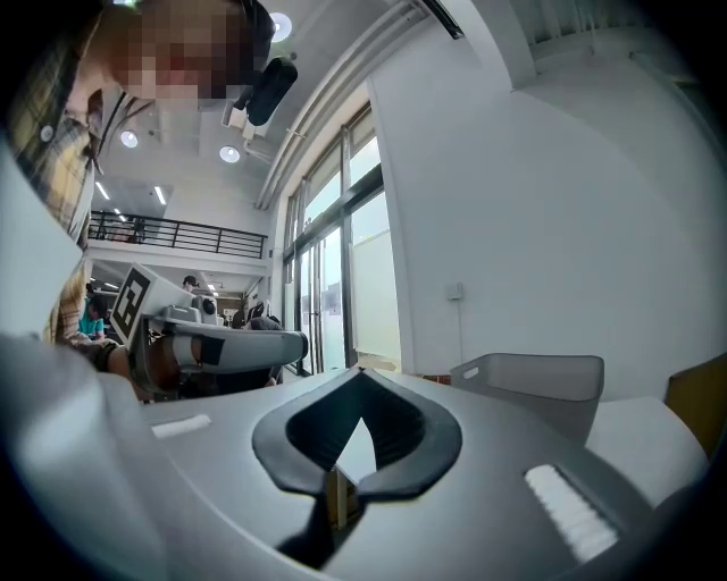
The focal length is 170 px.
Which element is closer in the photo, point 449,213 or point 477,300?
point 477,300

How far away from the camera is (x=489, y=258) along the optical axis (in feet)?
2.387

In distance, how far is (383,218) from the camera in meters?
1.811

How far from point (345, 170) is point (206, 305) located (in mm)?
2850

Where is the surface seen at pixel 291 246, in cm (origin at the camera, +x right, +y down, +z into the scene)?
(-164.6, -85.5, 373.1)

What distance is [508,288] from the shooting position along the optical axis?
65.0cm

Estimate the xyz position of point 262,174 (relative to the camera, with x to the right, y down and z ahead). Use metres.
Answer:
(-3.121, -3.429, 4.376)

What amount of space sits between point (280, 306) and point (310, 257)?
5.834 feet

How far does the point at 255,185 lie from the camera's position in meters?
4.591

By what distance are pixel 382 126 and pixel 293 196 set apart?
381.0 cm

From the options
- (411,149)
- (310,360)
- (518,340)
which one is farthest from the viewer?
(310,360)

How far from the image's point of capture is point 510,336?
0.620 metres

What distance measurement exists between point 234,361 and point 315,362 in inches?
112.04

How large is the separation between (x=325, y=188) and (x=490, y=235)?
308.4 centimetres

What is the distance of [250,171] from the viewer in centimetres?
420.5

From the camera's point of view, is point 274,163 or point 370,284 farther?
point 274,163

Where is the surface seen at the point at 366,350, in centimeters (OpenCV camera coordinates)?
(3.5, 72.2, 180.2)

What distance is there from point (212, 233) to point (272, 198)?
208.9 cm

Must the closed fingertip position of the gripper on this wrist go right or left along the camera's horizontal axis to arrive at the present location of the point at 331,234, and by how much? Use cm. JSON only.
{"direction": "left", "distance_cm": 49.1}

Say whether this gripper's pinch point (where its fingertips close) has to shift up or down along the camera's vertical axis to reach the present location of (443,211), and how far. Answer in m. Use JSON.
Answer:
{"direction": "up", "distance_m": 0.482}

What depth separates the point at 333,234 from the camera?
8.269ft

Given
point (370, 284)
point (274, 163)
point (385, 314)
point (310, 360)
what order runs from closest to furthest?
1. point (385, 314)
2. point (370, 284)
3. point (310, 360)
4. point (274, 163)

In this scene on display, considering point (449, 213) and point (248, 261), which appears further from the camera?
point (248, 261)

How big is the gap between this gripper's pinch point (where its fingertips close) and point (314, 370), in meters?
2.945

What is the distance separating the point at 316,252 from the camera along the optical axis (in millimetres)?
2857

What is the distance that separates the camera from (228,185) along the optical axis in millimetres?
4093

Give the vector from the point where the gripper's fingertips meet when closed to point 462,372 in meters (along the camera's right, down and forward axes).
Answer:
(0.307, 0.214, 0.334)
